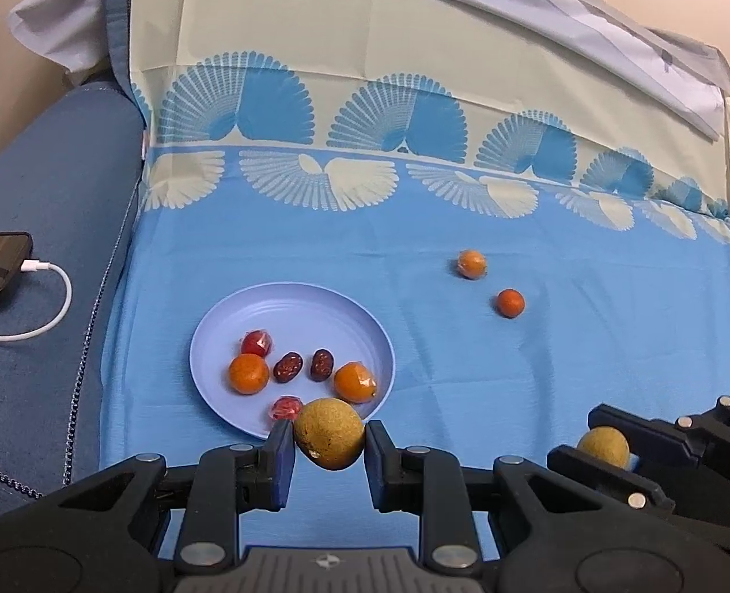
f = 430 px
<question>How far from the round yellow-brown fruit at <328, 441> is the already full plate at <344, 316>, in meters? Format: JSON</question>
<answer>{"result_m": 0.340}</answer>
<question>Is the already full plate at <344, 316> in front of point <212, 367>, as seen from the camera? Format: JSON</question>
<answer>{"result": false}</answer>
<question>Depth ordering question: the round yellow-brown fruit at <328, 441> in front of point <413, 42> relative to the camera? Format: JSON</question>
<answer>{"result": true}</answer>
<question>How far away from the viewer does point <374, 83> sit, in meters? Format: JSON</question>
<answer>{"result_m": 0.689}</answer>
